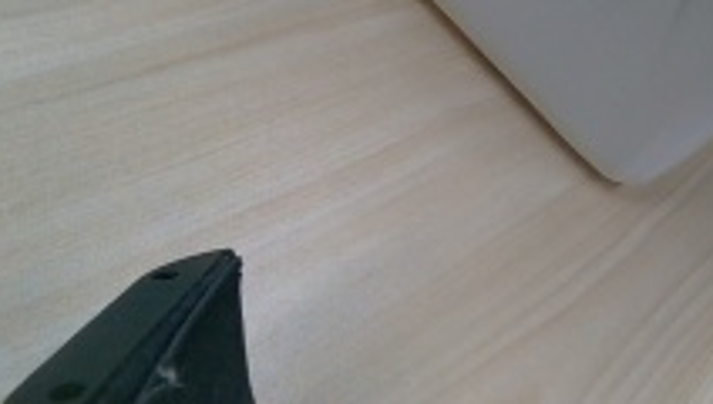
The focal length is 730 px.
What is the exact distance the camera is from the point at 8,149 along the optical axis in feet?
0.67

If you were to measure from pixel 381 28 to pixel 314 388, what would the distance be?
0.485 ft

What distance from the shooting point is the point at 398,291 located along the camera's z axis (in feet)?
0.71

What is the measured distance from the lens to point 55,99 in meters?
0.22

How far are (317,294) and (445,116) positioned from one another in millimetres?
93

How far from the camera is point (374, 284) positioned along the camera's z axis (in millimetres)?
214

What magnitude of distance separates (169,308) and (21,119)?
145 millimetres

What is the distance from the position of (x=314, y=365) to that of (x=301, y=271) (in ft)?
0.09

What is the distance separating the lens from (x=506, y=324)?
0.722 feet

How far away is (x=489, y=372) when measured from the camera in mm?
208

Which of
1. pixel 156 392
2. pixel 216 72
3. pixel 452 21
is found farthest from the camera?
pixel 452 21

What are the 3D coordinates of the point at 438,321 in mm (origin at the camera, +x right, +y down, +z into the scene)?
(25, 35, 213)

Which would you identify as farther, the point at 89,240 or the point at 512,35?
the point at 512,35

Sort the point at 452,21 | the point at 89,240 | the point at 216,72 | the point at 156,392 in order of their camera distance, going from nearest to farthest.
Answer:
the point at 156,392
the point at 89,240
the point at 216,72
the point at 452,21

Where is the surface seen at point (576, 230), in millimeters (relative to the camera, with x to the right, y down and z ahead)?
(79, 10, 253)

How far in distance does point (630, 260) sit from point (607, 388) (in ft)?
0.18

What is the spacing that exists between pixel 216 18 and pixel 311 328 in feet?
0.38

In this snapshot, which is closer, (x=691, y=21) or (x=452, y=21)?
(x=691, y=21)

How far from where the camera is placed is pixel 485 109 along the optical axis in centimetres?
27.5

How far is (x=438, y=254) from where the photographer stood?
22.8cm

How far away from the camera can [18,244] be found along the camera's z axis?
0.620ft

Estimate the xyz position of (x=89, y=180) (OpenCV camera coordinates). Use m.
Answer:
(-0.070, -0.005, 0.205)

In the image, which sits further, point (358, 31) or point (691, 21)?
point (358, 31)
